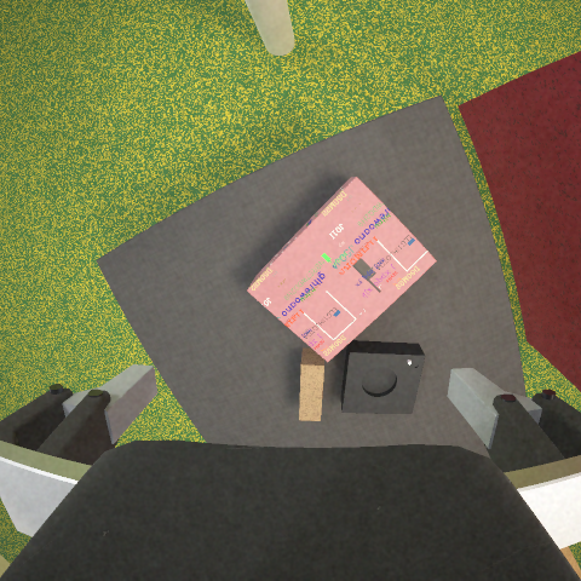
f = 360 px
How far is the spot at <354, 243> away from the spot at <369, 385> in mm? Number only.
221
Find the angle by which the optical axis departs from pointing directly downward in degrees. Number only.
18
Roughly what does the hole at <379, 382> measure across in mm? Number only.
51
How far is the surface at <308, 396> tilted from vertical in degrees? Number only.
90
